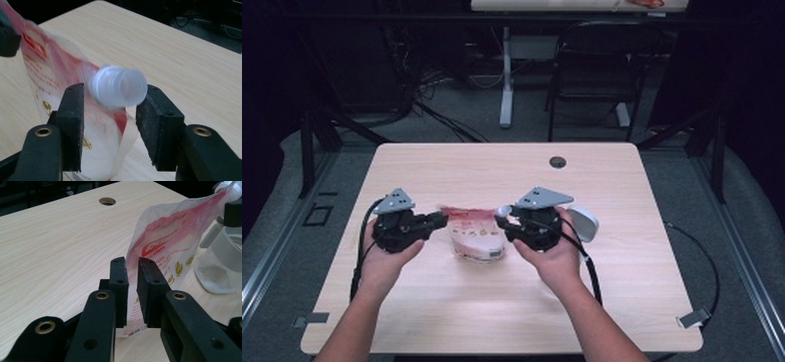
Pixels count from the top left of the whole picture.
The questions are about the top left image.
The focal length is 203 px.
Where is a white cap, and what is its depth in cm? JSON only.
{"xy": [117, 87], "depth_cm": 7.4}
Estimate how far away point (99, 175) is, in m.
0.18
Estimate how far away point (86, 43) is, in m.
0.45
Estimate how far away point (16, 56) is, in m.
0.43
